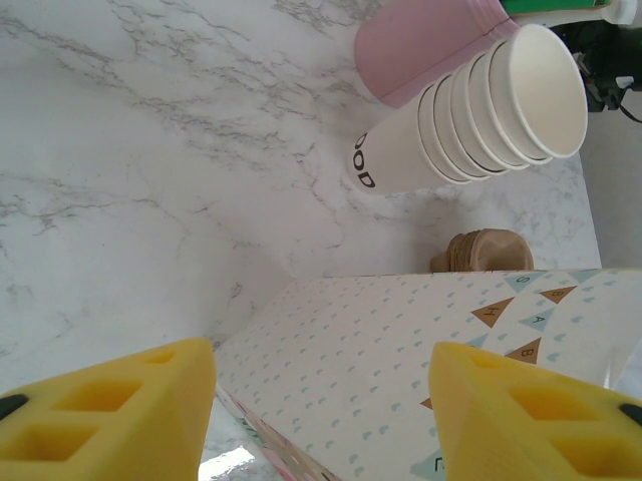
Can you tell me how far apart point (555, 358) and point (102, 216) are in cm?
28.1

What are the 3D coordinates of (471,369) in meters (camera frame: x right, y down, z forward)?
(0.030, 0.025, 0.075)

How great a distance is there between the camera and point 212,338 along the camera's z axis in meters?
0.31

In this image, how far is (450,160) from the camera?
290mm

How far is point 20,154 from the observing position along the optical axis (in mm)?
255

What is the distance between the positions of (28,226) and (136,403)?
0.25 metres

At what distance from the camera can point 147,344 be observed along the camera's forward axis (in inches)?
11.12

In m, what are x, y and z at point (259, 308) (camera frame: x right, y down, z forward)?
(-0.050, 0.058, 0.330)

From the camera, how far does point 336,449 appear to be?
13.8cm

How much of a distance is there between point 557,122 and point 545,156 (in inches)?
1.00

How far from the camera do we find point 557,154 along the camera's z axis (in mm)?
249

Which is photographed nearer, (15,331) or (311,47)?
(15,331)

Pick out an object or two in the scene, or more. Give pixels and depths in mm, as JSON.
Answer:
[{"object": "white paper bag", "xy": [401, 342], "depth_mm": 175}]

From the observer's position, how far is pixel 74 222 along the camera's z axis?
0.27 m

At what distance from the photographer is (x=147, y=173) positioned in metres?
0.29

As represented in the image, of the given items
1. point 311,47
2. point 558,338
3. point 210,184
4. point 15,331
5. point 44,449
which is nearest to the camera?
point 44,449

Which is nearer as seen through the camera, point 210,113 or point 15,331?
point 15,331

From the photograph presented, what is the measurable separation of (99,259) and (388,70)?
0.32m
